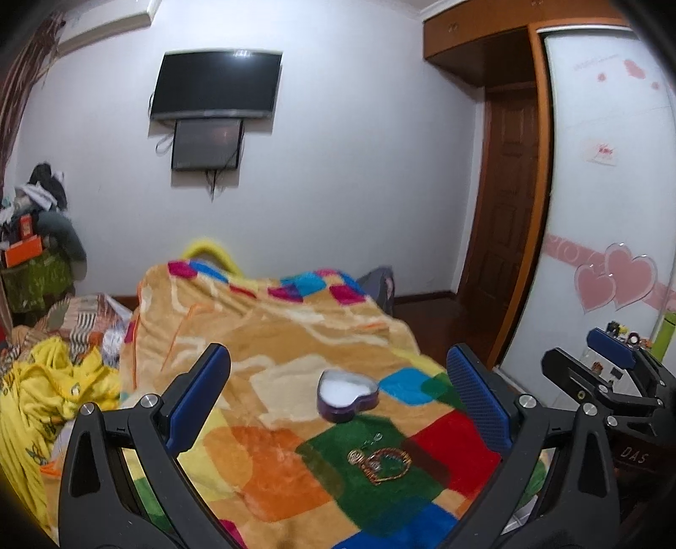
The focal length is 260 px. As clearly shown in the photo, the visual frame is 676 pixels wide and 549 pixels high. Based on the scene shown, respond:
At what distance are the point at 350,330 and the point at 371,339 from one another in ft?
0.259

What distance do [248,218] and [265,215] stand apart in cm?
10.9

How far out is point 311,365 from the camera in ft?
1.533

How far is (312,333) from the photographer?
549mm

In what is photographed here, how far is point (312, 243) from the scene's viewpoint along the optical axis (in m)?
1.655

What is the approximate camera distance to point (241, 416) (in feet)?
0.970

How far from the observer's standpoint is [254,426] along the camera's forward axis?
29.3 cm

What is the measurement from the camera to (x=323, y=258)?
171.8 cm

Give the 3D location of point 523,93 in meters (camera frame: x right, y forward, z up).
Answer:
(1.451, 1.272, 1.399)

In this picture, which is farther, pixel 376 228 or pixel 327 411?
pixel 376 228

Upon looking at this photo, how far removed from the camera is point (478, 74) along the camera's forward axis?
140.0 cm

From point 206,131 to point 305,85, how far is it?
65.4cm

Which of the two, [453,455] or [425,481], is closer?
[425,481]

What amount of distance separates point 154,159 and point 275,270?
3.433 feet

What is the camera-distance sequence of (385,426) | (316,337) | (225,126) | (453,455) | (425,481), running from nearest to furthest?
1. (425,481)
2. (453,455)
3. (385,426)
4. (316,337)
5. (225,126)

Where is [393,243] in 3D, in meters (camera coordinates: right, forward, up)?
(0.409, 1.888, 0.213)

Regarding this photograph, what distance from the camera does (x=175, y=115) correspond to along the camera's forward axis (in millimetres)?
1012
